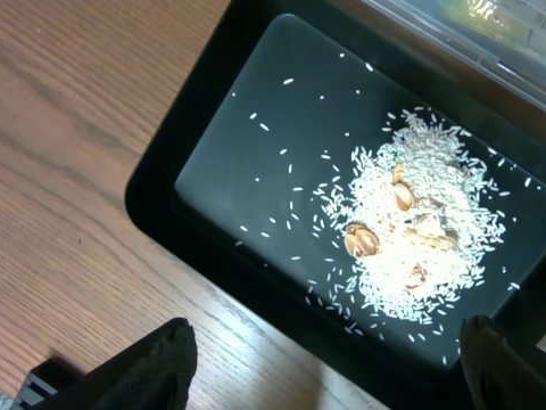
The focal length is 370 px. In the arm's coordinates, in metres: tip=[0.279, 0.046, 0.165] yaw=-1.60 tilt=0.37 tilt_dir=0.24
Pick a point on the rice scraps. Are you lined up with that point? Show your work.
Rice scraps: pixel (414, 228)
Spot straight below the gripper: (348, 230)
Error right in the image: about 0.046 m
Error up in the image: about 0.003 m
Image right, in the arm's axes = (cos(yaw), sin(yaw)) = (cos(-1.60), sin(-1.60)) = (-0.029, -1.000)
Image up, in the arm's axes = (-sin(yaw), cos(yaw)) = (1.000, -0.029)
Move = error right * image right + error up * image up = 0.046 * (-0.029, -1.000) + 0.003 * (1.000, -0.029) = (0.002, -0.046) m
Target = tip + move = (0.279, 0.046) + (0.002, -0.046) = (0.281, 0.000) m
Length of the move = sqrt(0.002^2 + (-0.046)^2) = 0.046 m
Lined up (within 0.02 m)? 0.046 >= 0.02, so no
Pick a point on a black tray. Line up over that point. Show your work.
Black tray: pixel (185, 195)
Spot straight below the gripper: (348, 230)
Error right in the image: about -0.125 m
Error up in the image: about 0.022 m
Image right, in the arm's axes = (cos(yaw), sin(yaw)) = (cos(-1.60), sin(-1.60)) = (-0.029, -1.000)
Image up, in the arm's axes = (-sin(yaw), cos(yaw)) = (1.000, -0.029)
Move = error right * image right + error up * image up = -0.125 * (-0.029, -1.000) + 0.022 * (1.000, -0.029) = (0.026, 0.124) m
Target = tip + move = (0.279, 0.046) + (0.026, 0.124) = (0.305, 0.170) m
Length of the move = sqrt(0.026^2 + 0.124^2) = 0.127 m
Lined up before the move (within 0.02 m)? 0.127 >= 0.02, so no
